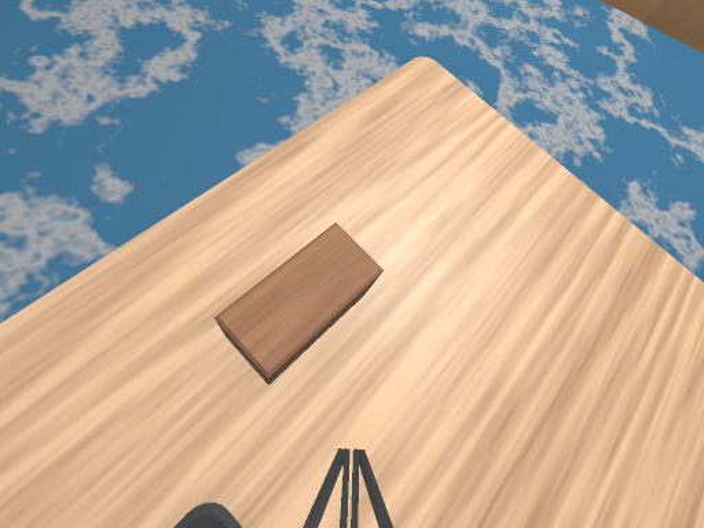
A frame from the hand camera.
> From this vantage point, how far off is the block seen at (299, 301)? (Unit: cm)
The depth is 12.6 cm.
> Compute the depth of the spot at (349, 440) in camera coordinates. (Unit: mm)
Around 146 mm.
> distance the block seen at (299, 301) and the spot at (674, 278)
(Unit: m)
The distance is about 0.236 m.
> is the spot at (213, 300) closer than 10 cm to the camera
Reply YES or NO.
NO
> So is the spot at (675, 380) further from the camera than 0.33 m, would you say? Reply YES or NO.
NO
